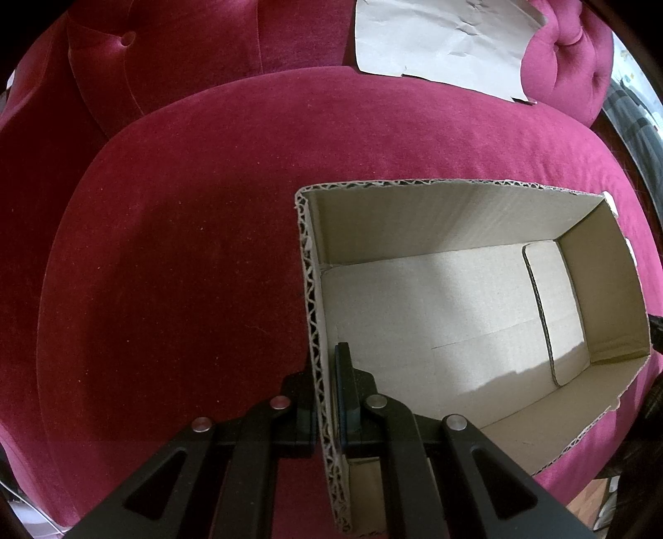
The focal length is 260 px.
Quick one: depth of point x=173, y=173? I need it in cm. 17.1
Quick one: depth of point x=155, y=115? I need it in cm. 21.1
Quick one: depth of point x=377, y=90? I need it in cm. 20.3
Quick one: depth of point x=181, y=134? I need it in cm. 18.9
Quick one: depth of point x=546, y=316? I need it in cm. 13.0
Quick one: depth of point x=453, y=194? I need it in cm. 8.9
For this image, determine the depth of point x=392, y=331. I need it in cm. 13.2
